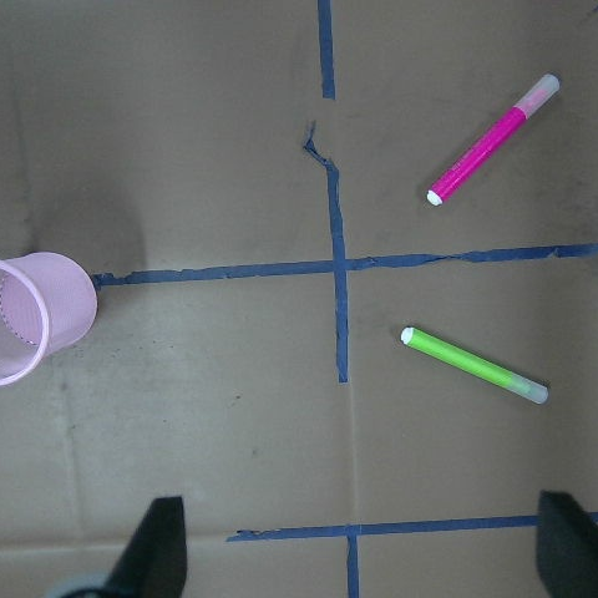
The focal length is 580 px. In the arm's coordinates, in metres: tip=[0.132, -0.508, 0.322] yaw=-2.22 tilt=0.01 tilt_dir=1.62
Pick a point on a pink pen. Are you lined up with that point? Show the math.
Pink pen: pixel (493, 138)
Spot straight below the gripper: (334, 328)
Offset right in the picture ≈ 0.127 m
Offset up in the picture ≈ 0.152 m
Picture right, in the arm's axes = (cos(yaw), sin(yaw)) = (cos(-2.22), sin(-2.22)) = (-0.605, -0.797)
Picture up, in the arm's axes = (-sin(yaw), cos(yaw)) = (0.797, -0.605)
Move = offset right · picture right + offset up · picture up = 0.127 · (-0.605, -0.797) + 0.152 · (0.797, -0.605) = (0.044, -0.193) m
Target = tip + move = (0.132, -0.508) + (0.044, -0.193) = (0.176, -0.701) m
Length of the move = √(0.044² + (-0.193)²) = 0.198 m
Lined up (within 0.02 m)? 0.198 ≥ 0.02, so no
